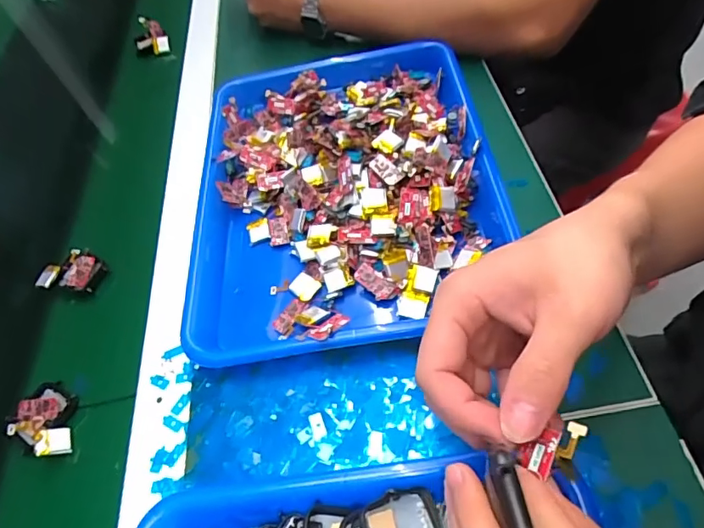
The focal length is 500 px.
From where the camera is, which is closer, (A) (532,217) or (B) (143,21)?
(A) (532,217)

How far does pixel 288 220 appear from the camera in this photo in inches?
16.70

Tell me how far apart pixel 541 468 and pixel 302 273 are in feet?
0.765

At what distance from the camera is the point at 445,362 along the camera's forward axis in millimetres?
216

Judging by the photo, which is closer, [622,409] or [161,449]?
[622,409]

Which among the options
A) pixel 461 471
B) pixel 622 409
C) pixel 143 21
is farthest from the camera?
pixel 143 21

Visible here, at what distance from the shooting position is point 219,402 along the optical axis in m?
0.346

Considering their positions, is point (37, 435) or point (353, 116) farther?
point (353, 116)

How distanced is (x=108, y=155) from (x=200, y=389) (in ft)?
3.545

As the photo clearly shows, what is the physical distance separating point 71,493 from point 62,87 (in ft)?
3.302

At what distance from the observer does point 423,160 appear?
38.8 centimetres

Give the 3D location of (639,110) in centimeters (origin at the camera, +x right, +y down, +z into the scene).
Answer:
(41.6, -22.2, 71.9)

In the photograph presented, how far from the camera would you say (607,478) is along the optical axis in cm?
27.9

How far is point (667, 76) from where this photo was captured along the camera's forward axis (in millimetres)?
688

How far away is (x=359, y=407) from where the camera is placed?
12.93 inches

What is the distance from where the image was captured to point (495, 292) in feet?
0.725

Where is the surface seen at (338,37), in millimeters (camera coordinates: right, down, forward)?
(-16, -262, 575)

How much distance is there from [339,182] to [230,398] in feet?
0.615

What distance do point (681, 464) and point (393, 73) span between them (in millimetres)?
407

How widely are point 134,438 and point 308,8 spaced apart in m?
0.473

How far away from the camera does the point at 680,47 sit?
0.665 meters

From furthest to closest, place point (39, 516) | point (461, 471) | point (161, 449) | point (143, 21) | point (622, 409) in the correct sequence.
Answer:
1. point (143, 21)
2. point (39, 516)
3. point (161, 449)
4. point (622, 409)
5. point (461, 471)

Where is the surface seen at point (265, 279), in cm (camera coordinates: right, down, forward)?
(-6.9, 1.3, 39.6)
